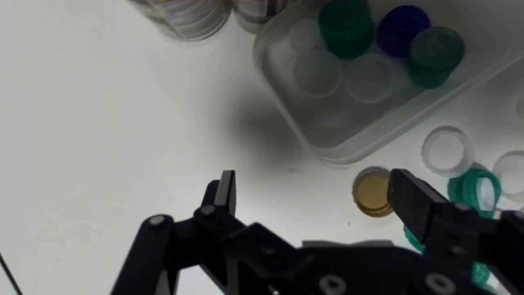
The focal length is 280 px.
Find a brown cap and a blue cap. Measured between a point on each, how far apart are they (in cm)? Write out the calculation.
Brown cap: at (370, 192), depth ≈ 25.0 cm
Blue cap: at (403, 30), depth ≈ 22.7 cm
Offset across the image ≈ 13.6 cm
Depth offset = 25.0 − 22.7 = 2.3 cm
Total distance = √(offset across the image² + depth offset²) = √(13.6² + 2.3²) = 13.8 cm
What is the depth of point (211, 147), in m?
0.249
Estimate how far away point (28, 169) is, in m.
0.255
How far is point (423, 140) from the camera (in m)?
0.247
